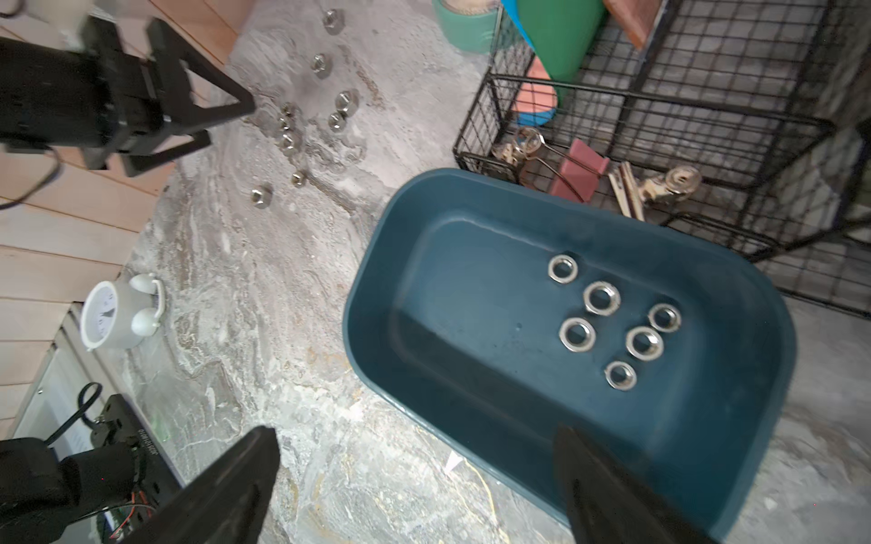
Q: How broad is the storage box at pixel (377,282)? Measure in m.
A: approx. 0.165 m
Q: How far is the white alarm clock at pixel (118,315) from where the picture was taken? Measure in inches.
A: approx. 15.8 in
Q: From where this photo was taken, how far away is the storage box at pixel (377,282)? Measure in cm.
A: approx. 26.2 cm
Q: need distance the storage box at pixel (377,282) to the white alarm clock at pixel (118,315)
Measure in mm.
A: approx. 388 mm
